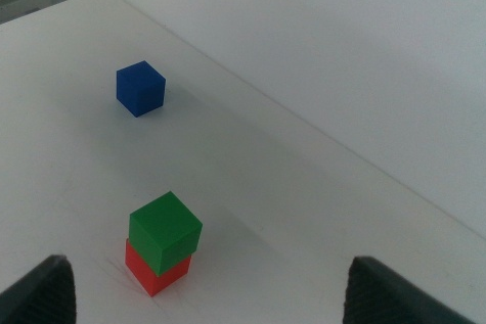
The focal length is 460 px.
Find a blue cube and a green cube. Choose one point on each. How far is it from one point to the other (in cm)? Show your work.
Blue cube: at (139, 89), depth ≈ 62.6 cm
Green cube: at (165, 230), depth ≈ 42.3 cm
Difference across the image ≈ 16.8 cm
Depth difference = 62.6 - 42.3 = 20.3 cm
Total distance = √(difference across the image² + depth difference²) = √(16.8² + 20.3²) = 26.4 cm
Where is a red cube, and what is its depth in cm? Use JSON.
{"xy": [155, 284], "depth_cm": 46.5}
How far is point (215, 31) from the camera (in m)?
0.76
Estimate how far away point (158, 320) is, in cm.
46.9
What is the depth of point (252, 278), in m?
0.52
